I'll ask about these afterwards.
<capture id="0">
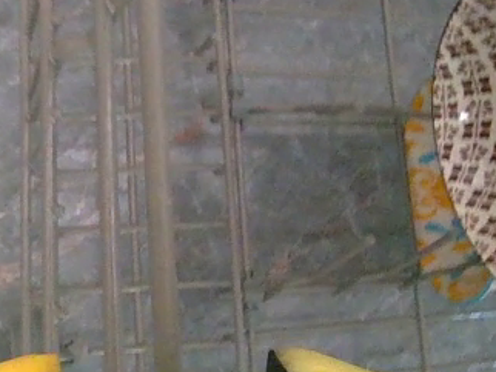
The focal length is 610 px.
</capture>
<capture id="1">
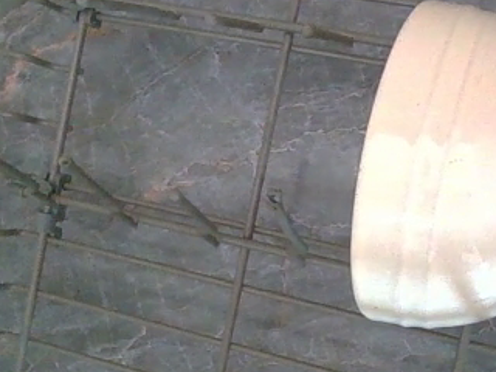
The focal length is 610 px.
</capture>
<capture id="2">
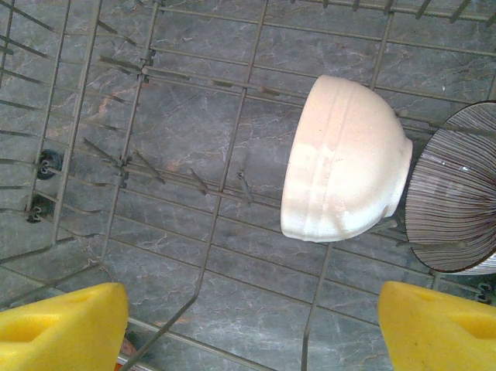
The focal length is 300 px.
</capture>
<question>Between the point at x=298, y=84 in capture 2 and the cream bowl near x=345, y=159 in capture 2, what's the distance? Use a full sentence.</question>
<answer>distance from the point at x=298, y=84 in capture 2 to the cream bowl near x=345, y=159 in capture 2 is roughly 167 mm</answer>
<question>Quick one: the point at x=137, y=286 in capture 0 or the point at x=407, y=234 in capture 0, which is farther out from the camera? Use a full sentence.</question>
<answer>Between the point at x=407, y=234 in capture 0 and the point at x=137, y=286 in capture 0, the one lying at greater depth is the point at x=407, y=234 in capture 0.</answer>
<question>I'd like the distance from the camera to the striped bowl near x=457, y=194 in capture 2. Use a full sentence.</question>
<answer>The camera sees the striped bowl near x=457, y=194 in capture 2 at a depth of 229 mm.</answer>
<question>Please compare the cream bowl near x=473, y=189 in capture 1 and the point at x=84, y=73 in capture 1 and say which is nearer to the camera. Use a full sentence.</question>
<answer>When the cream bowl near x=473, y=189 in capture 1 and the point at x=84, y=73 in capture 1 are compared by distance to the camera, the closer is the cream bowl near x=473, y=189 in capture 1.</answer>
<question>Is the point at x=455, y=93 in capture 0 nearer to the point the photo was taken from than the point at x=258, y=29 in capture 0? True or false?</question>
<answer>true</answer>
